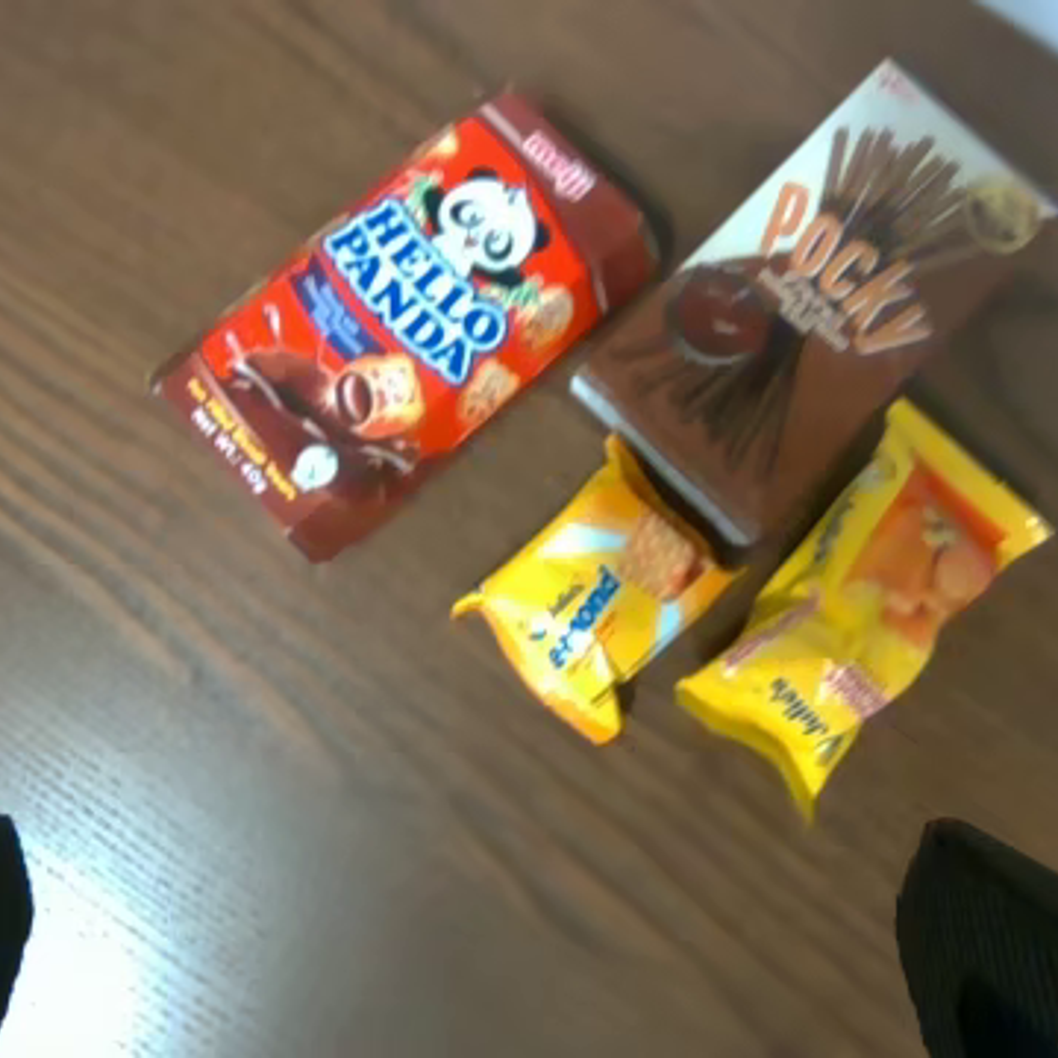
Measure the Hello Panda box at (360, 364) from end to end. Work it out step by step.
Physical size ≈ 14.0 cm
Edge pixels: (235, 478), (586, 160)
Size in the image = √((586 − 235)² + (478 − 160)²) = 474 px
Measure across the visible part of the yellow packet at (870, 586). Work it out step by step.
Physical size ≈ 11.3 cm
Edge pixels: (742, 738), (974, 465)
Size in the image = √((974 − 742)² + (738 − 465)²) = 358 px
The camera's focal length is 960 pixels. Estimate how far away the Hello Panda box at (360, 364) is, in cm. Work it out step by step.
Distance from the camera = focal length × physical size ÷ size in the image = 960 × 14.0 ÷ 474 = 28.4 cm
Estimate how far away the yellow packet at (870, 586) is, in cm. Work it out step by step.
Distance from the camera = focal length × physical size ÷ size in the image = 960 × 11.3 ÷ 358 = 30.3 cm
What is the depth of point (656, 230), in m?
0.324
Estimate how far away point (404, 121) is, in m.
0.325
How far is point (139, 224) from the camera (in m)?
0.318
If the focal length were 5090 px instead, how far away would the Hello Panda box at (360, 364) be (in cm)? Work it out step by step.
Distance from the camera = focal length × physical size ÷ size in the image = 5090 × 14.0 ÷ 474 = 150.3 cm
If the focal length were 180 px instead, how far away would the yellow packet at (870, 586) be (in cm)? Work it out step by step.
Distance from the camera = focal length × physical size ÷ size in the image = 180 × 11.3 ÷ 358 = 5.7 cm
